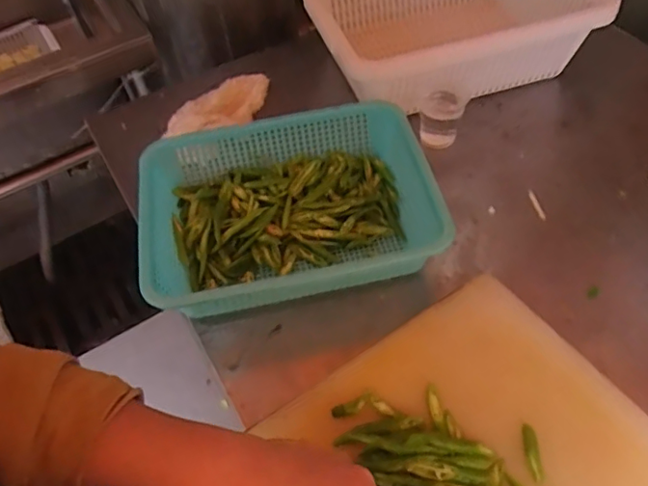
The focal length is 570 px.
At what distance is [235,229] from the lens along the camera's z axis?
2.169ft

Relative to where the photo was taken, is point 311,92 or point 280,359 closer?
point 280,359

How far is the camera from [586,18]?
730 mm

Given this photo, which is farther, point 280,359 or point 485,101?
point 485,101

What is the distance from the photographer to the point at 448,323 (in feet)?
1.85

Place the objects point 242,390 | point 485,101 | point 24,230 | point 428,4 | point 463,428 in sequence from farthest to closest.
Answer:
point 24,230, point 428,4, point 485,101, point 242,390, point 463,428

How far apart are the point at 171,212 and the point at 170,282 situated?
11.0 centimetres

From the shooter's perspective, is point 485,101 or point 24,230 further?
point 24,230

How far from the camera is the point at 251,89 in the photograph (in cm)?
83.7

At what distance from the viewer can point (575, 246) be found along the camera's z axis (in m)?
0.65

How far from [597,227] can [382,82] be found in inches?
12.19

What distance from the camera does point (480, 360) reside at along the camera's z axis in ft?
1.77

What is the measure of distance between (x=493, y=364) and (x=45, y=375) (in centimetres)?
38.6

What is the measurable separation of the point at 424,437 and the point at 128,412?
0.27 meters

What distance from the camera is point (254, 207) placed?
0.67m

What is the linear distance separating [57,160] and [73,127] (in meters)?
0.12

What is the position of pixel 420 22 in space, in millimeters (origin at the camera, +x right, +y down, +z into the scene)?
(162, -368, 949)

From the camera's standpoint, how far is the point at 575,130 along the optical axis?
2.528 ft

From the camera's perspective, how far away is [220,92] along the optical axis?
0.83 m

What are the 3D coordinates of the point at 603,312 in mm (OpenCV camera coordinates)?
(293, 73, 594)

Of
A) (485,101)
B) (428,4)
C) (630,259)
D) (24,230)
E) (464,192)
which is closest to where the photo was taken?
(630,259)

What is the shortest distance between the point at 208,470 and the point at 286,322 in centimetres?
31.9

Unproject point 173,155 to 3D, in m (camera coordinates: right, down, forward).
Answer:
(-0.184, -0.106, 0.692)
